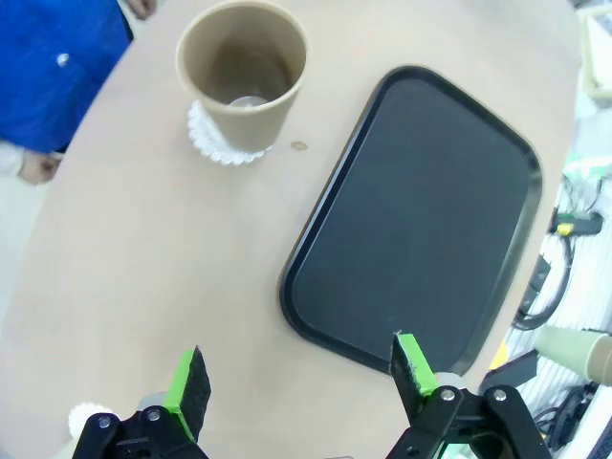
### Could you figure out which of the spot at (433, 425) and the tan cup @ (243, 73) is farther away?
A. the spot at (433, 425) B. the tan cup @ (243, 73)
B. the tan cup @ (243, 73)

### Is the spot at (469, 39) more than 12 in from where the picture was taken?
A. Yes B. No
A. Yes

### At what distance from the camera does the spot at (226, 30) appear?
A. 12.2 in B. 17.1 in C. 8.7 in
C. 8.7 in

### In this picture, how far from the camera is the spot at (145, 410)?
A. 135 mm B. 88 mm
B. 88 mm

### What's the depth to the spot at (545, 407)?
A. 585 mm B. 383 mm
A. 585 mm

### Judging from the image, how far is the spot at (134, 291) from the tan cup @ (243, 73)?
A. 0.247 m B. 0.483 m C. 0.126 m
A. 0.247 m

